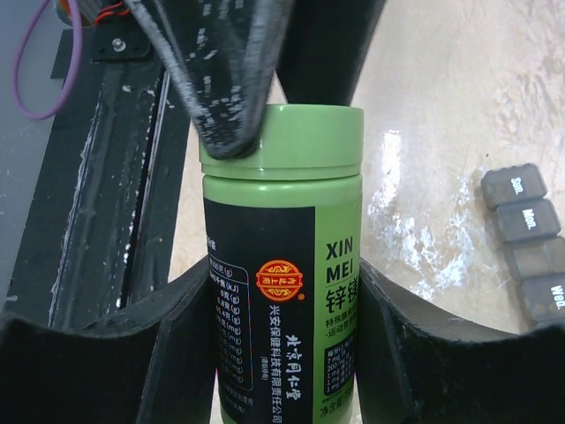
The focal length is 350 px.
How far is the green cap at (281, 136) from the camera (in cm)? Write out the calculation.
Physical span ≈ 1.7 cm
Endpoints: (281, 105), (281, 179)
Span in the image = 179 - 105 = 74 px
Depth = focal length * physical span / span in the image = 350 * 1.7 / 74 = 8.0 cm
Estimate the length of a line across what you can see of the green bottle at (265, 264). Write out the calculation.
Physical span ≈ 4.4 cm
Endpoints: (209, 264), (358, 264)
Span in the image = 358 - 209 = 149 px
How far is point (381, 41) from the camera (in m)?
0.338
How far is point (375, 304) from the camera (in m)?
0.097
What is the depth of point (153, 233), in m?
0.321
